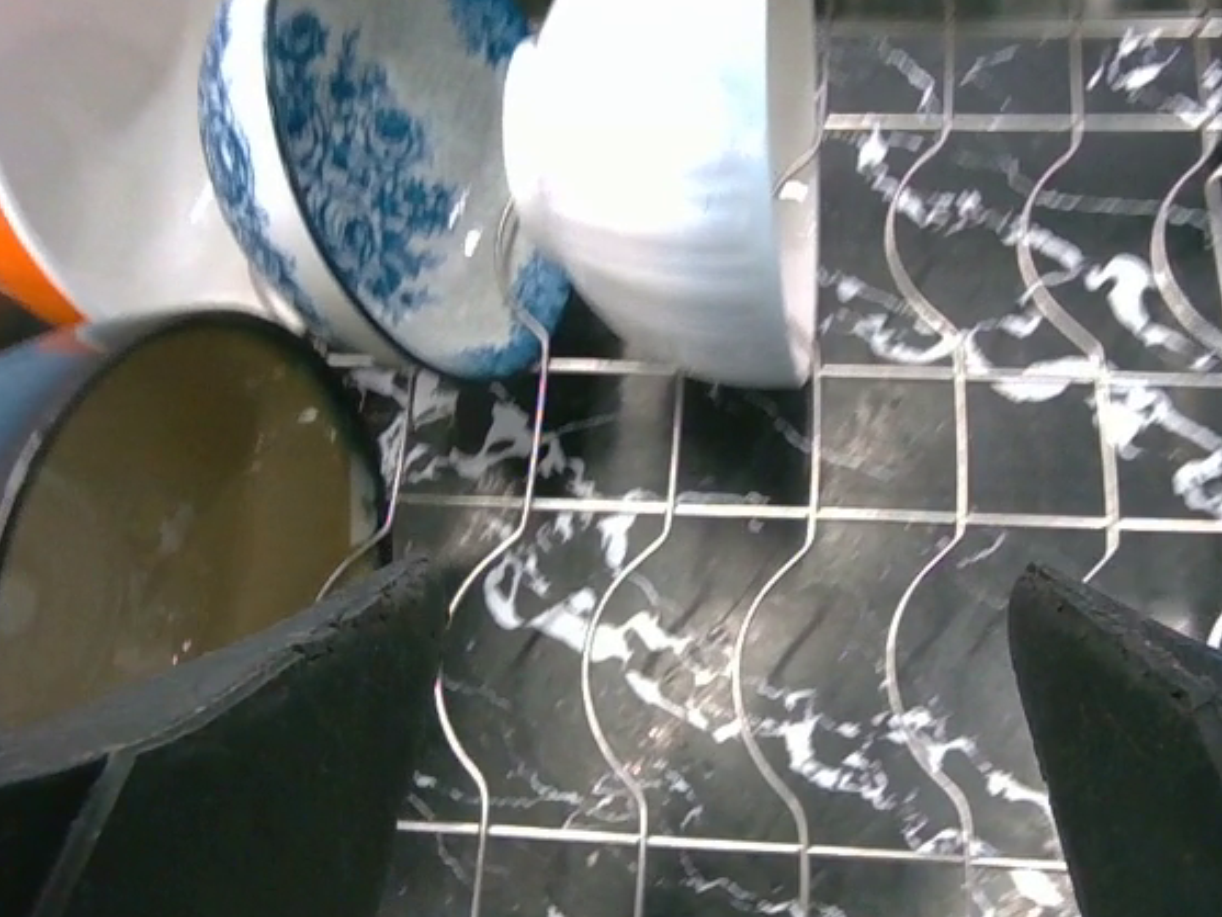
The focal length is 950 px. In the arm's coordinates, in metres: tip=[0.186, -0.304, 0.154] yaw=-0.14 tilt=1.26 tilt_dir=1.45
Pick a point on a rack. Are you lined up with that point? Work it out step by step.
Rack: at (970, 398)
Going straight down, the gripper lands at: (762, 710)
Gap right in the image ≈ 0.068 m
Gap up in the image ≈ 0.097 m
Image right, in the arm's axes = (cos(yaw), sin(yaw)) = (cos(-0.14), sin(-0.14)) = (0.990, -0.140)
Image up, in the arm's axes = (-sin(yaw), cos(yaw)) = (0.140, 0.990)
Move = gap right × image right + gap up × image up = 0.068 × (0.990, -0.140) + 0.097 × (0.140, 0.990) = (0.081, 0.087) m
Target = tip + move = (0.186, -0.304) + (0.081, 0.087) = (0.267, -0.217) m
Length of the move = √(0.081² + 0.087²) = 0.119 m
Lined up (within 0.02 m)? 0.119 ≥ 0.02, so no
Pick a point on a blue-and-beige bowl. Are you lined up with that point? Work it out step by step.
Blue-and-beige bowl: at (137, 529)
Going straight down, the gripper lands at: (762, 710)
Gap right in the image ≈ -0.120 m
Gap up in the image ≈ 0.020 m
Image right, in the arm's axes = (cos(yaw), sin(yaw)) = (cos(-0.14), sin(-0.14)) = (0.990, -0.140)
Image up, in the arm's axes = (-sin(yaw), cos(yaw)) = (0.140, 0.990)
Move = gap right × image right + gap up × image up = -0.120 × (0.990, -0.140) + 0.020 × (0.140, 0.990) = (-0.116, 0.037) m
Target = tip + move = (0.186, -0.304) + (-0.116, 0.037) = (0.070, -0.267) m
Length of the move = √((-0.116)² + 0.037²) = 0.122 m
Lined up (within 0.02 m)? 0.122 ≥ 0.02, so no
